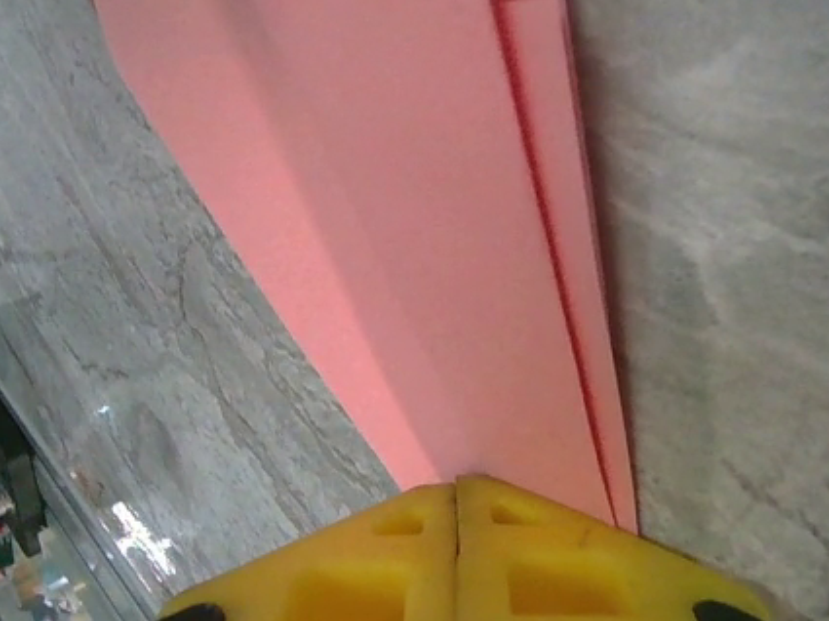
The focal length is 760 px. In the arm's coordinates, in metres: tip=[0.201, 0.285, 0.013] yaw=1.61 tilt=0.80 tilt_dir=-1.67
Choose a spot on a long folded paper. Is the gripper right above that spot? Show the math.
Long folded paper: at (373, 114)
Where the gripper would land: (472, 511)
Offset right in the image ≈ -0.010 m
Offset up in the image ≈ 0.049 m
Image right, in the arm's axes = (cos(yaw), sin(yaw)) = (cos(1.61), sin(1.61)) = (-0.039, 0.999)
Image up, in the arm's axes = (-sin(yaw), cos(yaw)) = (-0.999, -0.039)
Move = offset right × image right + offset up × image up = -0.010 × (-0.039, 0.999) + 0.049 × (-0.999, -0.039) = (-0.049, -0.012) m
Goal = tip + move = (0.201, 0.285) + (-0.049, -0.012) = (0.152, 0.273) m
Distance to move = √((-0.049)² + (-0.012)²) = 0.050 m
Lined up (within 0.02 m)? 0.050 ≥ 0.02, so no
